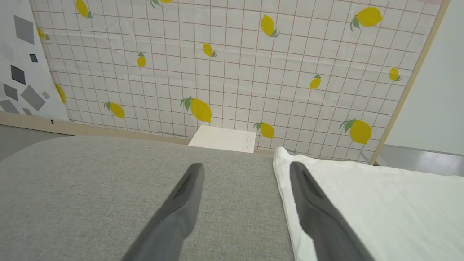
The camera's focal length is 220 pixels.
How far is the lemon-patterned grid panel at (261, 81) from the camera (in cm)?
79.9
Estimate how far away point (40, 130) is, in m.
1.009
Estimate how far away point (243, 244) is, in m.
0.200
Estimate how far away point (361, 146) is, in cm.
83.5
